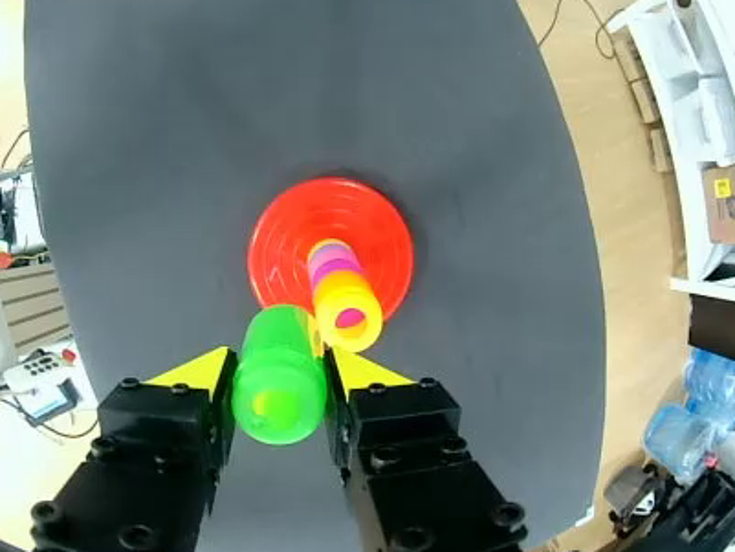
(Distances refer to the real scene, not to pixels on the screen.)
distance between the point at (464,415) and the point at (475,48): 17 inches.
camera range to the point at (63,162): 14 inches.
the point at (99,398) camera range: 16 inches.
